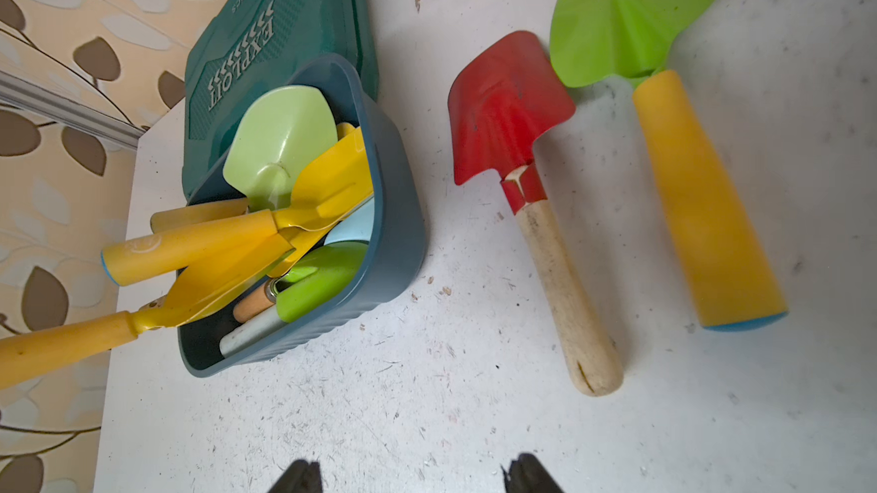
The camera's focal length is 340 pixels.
**When a scanner sweeps this picture from top to bottom, does it reach the brown wooden handle seen at (592, 360) later than the red shovel seen at (509, 100)? Format: JSON**
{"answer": "yes"}

**When the yellow shovel seen at (200, 293) is pulled away from the yellow handle seen at (735, 291), which side of the yellow shovel seen at (200, 293) goes last, right or left? Format: JSON**
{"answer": "right"}

**Would the yellow handle seen at (735, 291) be on the right or left hand side of a person looking over the camera's shoulder? Format: JSON**
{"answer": "right"}

**Of two statements, 'the yellow shovel seen at (200, 293) is left of the centre' and 'the yellow shovel seen at (200, 293) is right of the centre', which is false, the first or the second? Format: JSON**
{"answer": "the second"}

**If a tool sits on the right side of the brown wooden handle seen at (592, 360) in the camera's view and pushes it sideways, will the brown wooden handle seen at (592, 360) move away from the gripper? Format: JSON**
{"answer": "no"}

**Assuming identical actual sizes, which would cover fewer pixels: the red shovel seen at (509, 100) or the yellow handle seen at (735, 291)? Format: JSON**
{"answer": "the red shovel"}

